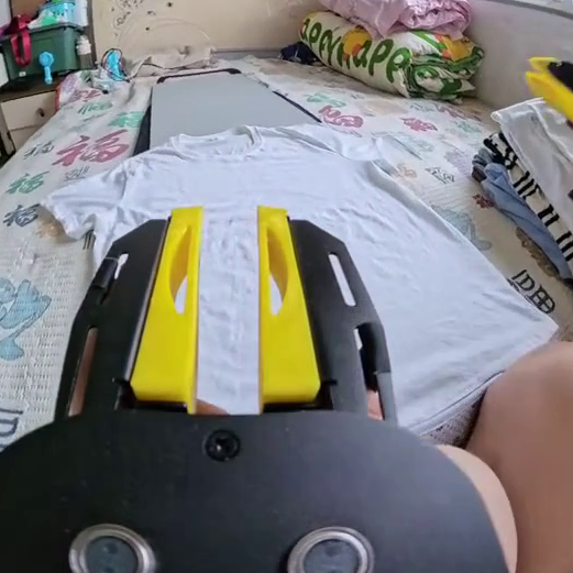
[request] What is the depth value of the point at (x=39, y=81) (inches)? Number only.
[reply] 56.1
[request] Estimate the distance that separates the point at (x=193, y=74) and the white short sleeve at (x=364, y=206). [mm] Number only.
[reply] 1672
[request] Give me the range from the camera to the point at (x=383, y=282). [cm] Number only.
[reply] 49.5
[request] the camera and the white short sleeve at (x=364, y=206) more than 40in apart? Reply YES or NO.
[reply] NO
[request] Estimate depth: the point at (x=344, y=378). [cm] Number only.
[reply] 7.4
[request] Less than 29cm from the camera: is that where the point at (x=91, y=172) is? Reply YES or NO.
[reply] NO
